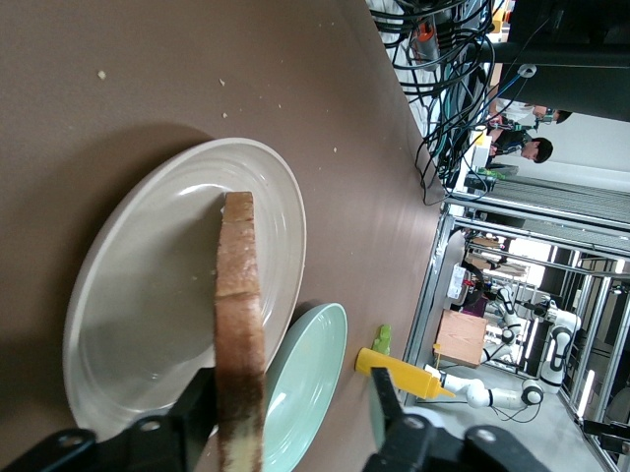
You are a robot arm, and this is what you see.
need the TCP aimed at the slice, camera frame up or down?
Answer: Up
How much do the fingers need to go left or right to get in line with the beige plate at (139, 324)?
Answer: 3.4 in left
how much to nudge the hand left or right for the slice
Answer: 0.7 in left
